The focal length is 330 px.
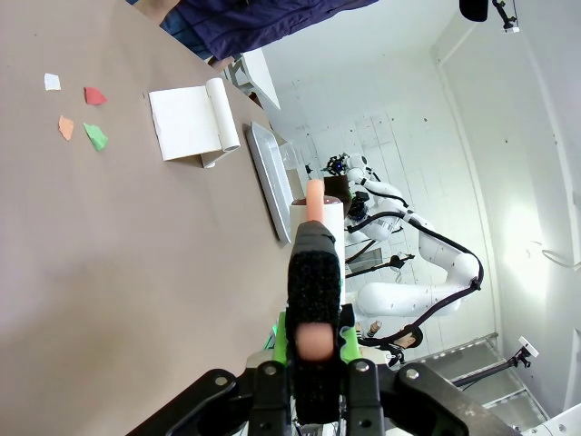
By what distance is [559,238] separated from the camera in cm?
252.8

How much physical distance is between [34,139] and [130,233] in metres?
0.15

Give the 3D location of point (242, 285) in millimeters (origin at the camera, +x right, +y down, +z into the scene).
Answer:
(-75, 112, 597)

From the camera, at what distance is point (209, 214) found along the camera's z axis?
0.55m

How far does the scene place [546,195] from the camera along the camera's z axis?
2615mm

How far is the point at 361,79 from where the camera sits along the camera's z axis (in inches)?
154.67

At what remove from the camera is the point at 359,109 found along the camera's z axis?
13.003ft

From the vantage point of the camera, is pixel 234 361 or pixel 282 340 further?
pixel 234 361

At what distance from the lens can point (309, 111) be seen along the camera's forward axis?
4016mm

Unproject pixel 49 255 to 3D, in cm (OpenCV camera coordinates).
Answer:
(-19.4, 2.5, 22.4)

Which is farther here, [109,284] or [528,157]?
[528,157]

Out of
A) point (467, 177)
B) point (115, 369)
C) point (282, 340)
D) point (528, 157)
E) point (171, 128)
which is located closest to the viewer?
point (282, 340)

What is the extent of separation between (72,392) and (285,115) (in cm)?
414.1

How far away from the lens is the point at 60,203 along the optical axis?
0.824 ft

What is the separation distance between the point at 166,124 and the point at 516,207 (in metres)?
3.98

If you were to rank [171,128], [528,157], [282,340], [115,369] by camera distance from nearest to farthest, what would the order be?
[282,340] < [115,369] < [171,128] < [528,157]

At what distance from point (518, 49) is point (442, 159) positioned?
72.31 inches

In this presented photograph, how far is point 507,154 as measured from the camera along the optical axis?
10.135 ft

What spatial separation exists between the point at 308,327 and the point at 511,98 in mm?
3821

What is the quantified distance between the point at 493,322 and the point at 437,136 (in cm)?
272.5

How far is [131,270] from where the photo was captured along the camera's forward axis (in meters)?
0.32

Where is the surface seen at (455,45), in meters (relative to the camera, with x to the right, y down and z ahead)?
(2.152, -2.247, 3.311)

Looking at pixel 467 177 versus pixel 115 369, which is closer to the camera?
pixel 115 369
